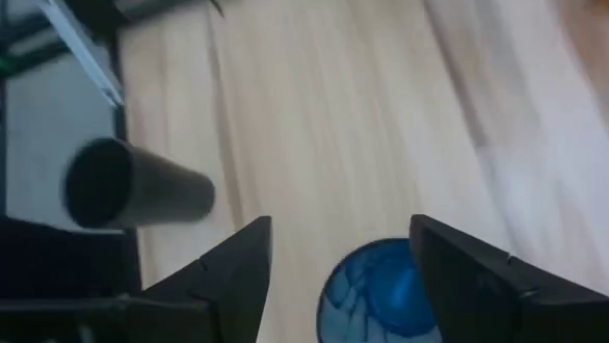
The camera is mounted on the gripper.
(1) Need depth of the spot at [393, 57] from the camera. Answer in cm.
Solution: Looks like 35.2 centimeters.
(2) Which is closer to the camera if you compare the spot at [592, 120] and the spot at [130, 103]?
Solution: Looks like the spot at [592, 120].
(3) I'd like the distance from the camera to the spot at [210, 75]. Answer in cm.
Solution: About 41.4 centimeters.
(4) In this image, is the spot at [154, 253] over 80 centimeters away from the camera?
Solution: no
(5) Identify whichever of the spot at [178, 152] and the spot at [470, 94] lies farther from the camera.
Solution: It would be the spot at [178, 152].
(6) How far is the spot at [592, 120] from the spot at [154, 253]? Answer in cm.
Solution: 46.6 centimeters or so.
